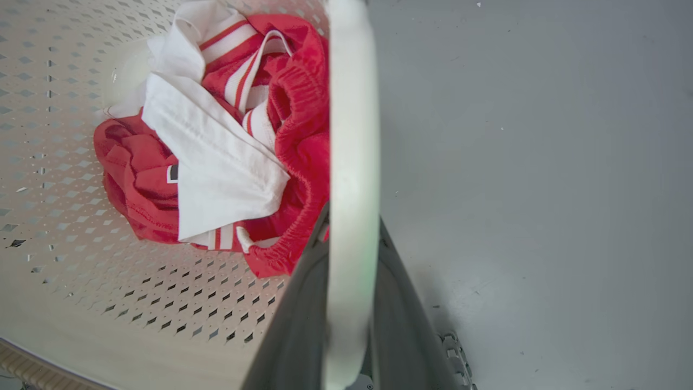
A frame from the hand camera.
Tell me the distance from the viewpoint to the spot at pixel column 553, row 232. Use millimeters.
407
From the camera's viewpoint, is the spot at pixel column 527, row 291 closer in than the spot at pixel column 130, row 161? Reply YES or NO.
NO
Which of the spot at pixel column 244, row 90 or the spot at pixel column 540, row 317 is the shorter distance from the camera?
spot at pixel column 244, row 90
